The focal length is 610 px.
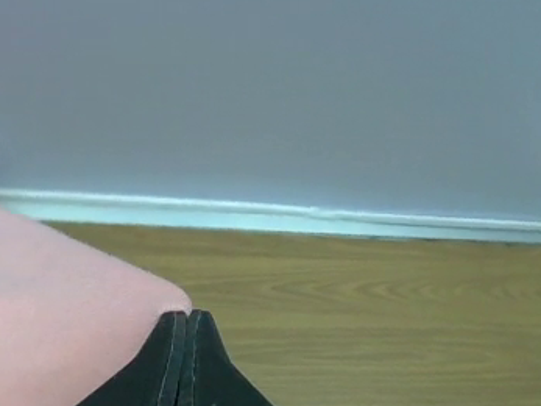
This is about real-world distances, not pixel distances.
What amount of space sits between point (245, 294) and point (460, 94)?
0.905 ft

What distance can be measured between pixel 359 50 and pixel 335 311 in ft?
0.87

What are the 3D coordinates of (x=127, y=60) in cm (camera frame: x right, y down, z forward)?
(-11.5, -11.3, 48.6)

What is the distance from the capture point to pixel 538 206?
0.76m

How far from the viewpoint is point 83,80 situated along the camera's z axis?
0.50 metres

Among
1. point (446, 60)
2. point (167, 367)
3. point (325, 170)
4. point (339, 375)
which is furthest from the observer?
point (325, 170)

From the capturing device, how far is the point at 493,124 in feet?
2.02

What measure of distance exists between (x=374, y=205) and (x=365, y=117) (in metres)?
0.16

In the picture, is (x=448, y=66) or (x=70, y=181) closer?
(x=448, y=66)

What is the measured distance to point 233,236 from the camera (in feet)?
2.14

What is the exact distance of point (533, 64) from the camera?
21.73 inches

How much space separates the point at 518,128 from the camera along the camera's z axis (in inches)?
24.63

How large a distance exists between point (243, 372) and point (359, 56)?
30.0cm

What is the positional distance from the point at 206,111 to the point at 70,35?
13.7 cm

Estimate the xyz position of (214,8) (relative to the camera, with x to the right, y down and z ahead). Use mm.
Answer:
(-42, -141, 455)

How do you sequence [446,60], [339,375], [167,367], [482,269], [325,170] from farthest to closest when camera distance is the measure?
[482,269] → [325,170] → [339,375] → [446,60] → [167,367]

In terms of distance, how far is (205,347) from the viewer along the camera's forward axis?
112 millimetres

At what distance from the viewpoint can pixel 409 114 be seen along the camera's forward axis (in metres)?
0.59

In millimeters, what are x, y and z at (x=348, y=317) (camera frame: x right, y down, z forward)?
(80, 119, 633)

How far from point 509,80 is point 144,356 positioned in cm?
53.2

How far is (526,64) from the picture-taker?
551 millimetres

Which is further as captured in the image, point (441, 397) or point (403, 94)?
point (441, 397)

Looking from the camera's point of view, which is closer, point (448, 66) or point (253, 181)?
point (448, 66)
